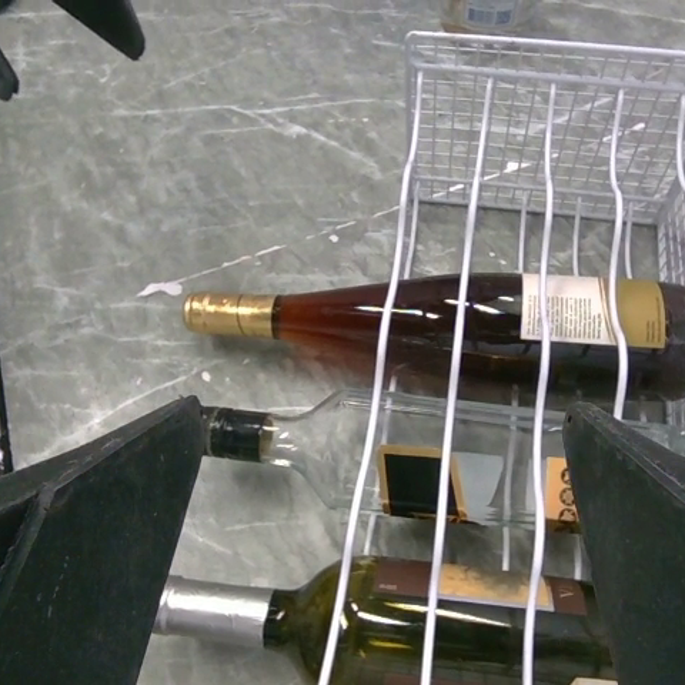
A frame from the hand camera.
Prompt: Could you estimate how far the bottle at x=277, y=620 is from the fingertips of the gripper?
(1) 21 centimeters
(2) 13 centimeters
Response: 1

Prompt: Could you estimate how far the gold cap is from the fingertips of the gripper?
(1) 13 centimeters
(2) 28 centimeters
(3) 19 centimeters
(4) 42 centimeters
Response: 2

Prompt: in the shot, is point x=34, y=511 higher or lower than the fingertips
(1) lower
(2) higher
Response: 1

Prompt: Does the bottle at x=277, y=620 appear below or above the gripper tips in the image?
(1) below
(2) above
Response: 1

